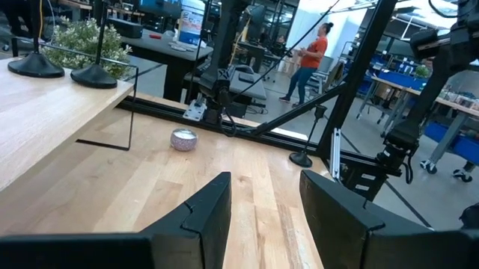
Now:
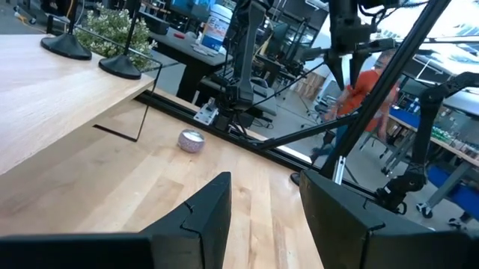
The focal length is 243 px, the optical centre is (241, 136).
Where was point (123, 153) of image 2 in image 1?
[116, 164]
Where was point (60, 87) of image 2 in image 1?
[34, 109]
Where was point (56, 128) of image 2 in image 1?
[34, 152]
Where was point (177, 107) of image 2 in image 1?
[164, 109]
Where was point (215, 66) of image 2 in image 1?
[195, 60]
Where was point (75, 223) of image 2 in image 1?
hidden
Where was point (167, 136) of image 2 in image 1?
[159, 139]
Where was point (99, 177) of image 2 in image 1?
[95, 192]
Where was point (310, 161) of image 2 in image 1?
[306, 139]
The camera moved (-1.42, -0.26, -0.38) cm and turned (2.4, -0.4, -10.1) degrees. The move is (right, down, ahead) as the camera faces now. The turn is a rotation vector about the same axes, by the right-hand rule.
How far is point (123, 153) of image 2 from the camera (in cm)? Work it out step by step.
In image 1: (116, 164)
Lens distortion: small
With the camera's turn undone = (116, 164) rotated by (-2.4, 0.4, 10.1) degrees = (114, 152)
Parallax in x = 114 − 123 = -9 px, too small to triangulate
Estimated depth ≈ 46.5 cm
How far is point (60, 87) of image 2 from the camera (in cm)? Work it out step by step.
In image 1: (34, 109)
Lens distortion: small
With the camera's turn undone = (34, 109) rotated by (-2.4, 0.4, 10.1) degrees = (45, 84)
Parallax in x = 45 − 60 = -15 px
Pixels from centre = 45 − 241 = -196 px
Depth = (focal length × move right − pixels from centre × move ahead) / parallax = (243 × (-1.42) − (-196) × (-0.38)) / (-15) = (-345.06 − 74.48) / (-15) = -419.54 / (-15) = 28.0 cm
